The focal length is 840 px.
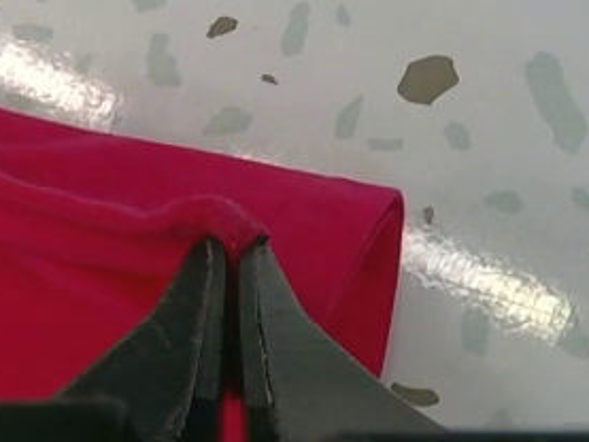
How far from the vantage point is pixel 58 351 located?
258mm

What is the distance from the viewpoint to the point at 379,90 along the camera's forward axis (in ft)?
0.858

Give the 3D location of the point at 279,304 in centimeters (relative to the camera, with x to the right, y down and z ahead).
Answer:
(-0.2, 1.1, 11.4)

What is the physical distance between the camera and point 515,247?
256mm

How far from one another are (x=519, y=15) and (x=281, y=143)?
84mm

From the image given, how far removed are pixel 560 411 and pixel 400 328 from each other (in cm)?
5.1

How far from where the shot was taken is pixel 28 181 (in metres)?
0.256

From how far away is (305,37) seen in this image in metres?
0.264

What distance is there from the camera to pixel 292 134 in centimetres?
26.2

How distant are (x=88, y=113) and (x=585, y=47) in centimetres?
15.7

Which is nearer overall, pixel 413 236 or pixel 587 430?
pixel 587 430

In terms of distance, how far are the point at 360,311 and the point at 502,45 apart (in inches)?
3.66

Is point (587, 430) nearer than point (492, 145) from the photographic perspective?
Yes

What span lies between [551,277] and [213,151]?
0.357ft

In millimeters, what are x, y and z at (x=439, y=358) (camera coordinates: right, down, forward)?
(43, 40, 255)

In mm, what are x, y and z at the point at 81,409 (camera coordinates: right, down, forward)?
(-9, 8, 37)

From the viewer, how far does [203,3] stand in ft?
0.875

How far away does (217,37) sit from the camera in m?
0.266

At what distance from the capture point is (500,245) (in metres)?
0.256

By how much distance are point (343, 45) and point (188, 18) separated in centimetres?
5.1

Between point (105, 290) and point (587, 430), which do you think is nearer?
point (587, 430)
